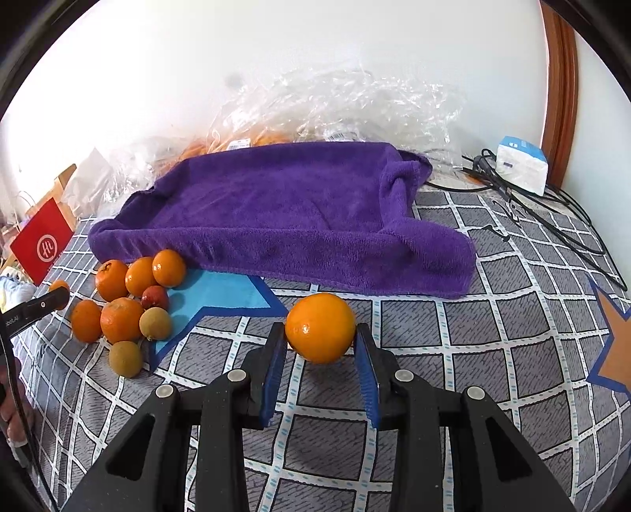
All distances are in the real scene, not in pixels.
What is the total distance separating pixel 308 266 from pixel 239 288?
5.6cm

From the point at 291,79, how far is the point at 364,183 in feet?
0.912

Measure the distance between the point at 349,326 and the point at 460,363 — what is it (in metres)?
0.073

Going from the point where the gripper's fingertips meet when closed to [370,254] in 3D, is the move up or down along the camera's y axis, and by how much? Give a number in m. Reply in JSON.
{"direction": "up", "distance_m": 0.045}

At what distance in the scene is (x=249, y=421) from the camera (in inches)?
2.48

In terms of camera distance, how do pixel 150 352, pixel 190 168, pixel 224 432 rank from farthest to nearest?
pixel 190 168 > pixel 150 352 > pixel 224 432

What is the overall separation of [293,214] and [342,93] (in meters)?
0.272

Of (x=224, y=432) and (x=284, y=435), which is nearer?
(x=224, y=432)

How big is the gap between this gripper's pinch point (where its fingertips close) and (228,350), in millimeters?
60

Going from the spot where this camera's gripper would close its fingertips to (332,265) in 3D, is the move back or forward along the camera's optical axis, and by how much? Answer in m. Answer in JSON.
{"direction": "forward", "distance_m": 0.025}

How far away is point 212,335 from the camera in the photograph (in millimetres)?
145

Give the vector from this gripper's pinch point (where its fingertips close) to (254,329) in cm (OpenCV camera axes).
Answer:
(-4.3, 0.2, 1.8)

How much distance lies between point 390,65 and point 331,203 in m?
0.326

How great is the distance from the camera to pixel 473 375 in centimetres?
10.6

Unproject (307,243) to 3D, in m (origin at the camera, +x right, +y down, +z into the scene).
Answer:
(-0.008, -0.015, 0.151)

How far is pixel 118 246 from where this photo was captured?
0.641ft

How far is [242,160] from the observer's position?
31.7 cm

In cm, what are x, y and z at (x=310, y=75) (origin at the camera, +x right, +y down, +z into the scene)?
(-1.8, -34.6, 33.4)

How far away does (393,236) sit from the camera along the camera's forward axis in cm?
14.0

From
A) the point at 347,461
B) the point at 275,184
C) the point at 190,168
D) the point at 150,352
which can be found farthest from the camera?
the point at 190,168

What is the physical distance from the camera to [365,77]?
31.6 centimetres

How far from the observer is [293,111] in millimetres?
358

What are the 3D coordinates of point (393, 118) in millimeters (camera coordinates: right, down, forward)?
(116, -237, 319)

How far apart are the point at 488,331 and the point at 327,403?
106 millimetres

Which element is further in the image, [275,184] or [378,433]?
[275,184]

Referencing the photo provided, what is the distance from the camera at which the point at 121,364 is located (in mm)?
110

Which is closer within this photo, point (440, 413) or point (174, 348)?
point (440, 413)
